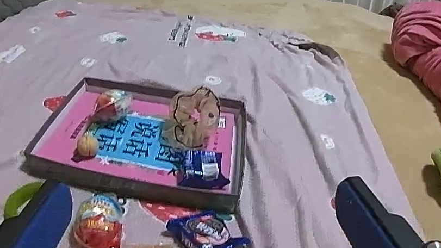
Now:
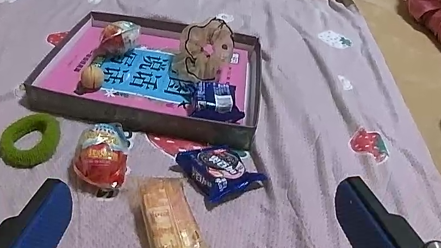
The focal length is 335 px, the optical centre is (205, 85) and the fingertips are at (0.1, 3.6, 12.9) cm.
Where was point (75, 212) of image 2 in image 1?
out of view
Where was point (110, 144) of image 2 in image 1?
[107, 216]
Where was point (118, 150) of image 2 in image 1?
[114, 220]
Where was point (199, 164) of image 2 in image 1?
[188, 231]
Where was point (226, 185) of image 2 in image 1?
out of view
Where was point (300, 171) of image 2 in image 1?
[281, 232]
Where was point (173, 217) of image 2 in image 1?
out of view
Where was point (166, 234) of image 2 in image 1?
out of view
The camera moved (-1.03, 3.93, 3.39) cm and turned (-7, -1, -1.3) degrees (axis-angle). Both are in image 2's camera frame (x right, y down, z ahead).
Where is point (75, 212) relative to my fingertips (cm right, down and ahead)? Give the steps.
Match in image 1: out of view, so can't triangulate
Depth: about 28.4 cm
Right of the camera: about -12.4 cm
Down from the camera: about 12.0 cm
Offset = (right, down, depth) - fingertips = (-12.4, 12.0, 28.4) - (0.1, 3.6, 12.9) = (-12.5, 8.4, 15.5) cm
If I closed now, would that point be between the fingertips? no
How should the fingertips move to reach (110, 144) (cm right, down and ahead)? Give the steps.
Match in image 1: (107, 216)
Lens distortion: too large to triangulate
Depth: about 31.2 cm
Right of the camera: about -9.2 cm
Down from the camera: about 5.7 cm
Offset = (right, down, depth) - fingertips = (-9.2, 5.7, 31.2) - (0.1, 3.6, 12.9) = (-9.3, 2.1, 18.3) cm
If I closed now, would that point be between the fingertips? no
